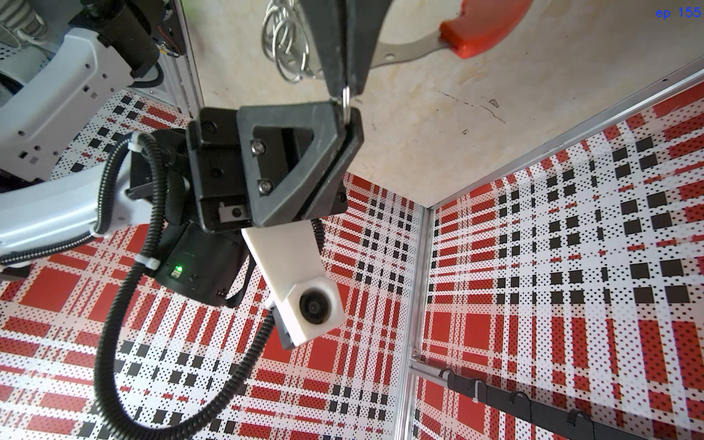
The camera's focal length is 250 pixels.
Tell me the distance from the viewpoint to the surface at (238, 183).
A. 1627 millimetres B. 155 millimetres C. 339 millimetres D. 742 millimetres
B
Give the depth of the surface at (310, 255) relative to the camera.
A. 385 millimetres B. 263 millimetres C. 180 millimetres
C
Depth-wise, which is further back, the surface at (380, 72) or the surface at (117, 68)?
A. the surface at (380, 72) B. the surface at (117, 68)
A
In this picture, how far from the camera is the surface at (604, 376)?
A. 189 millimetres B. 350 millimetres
B
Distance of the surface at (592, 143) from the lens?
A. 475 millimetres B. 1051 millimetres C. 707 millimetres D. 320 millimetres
A
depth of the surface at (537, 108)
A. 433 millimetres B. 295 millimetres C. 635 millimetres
A
